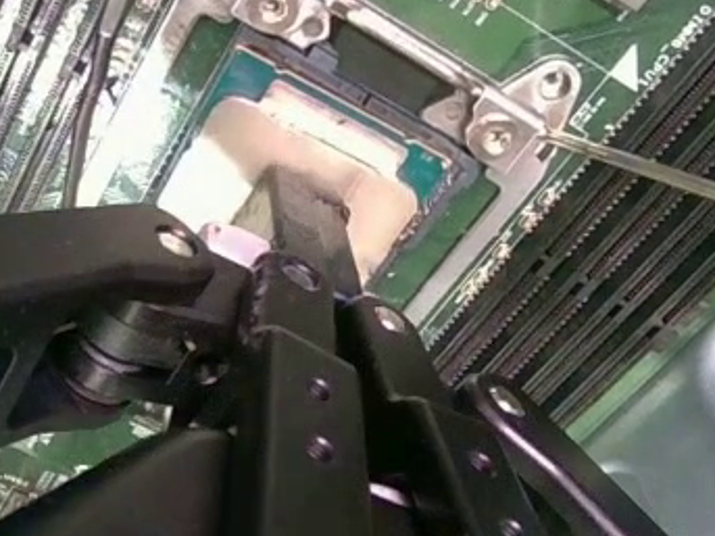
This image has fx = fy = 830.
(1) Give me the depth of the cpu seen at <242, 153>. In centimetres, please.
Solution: 14.9 centimetres.
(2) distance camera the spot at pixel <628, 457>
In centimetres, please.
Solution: 19.2 centimetres.
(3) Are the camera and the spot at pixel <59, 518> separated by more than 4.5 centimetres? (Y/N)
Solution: Y.
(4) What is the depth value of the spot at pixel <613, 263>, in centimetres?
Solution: 17.5 centimetres.
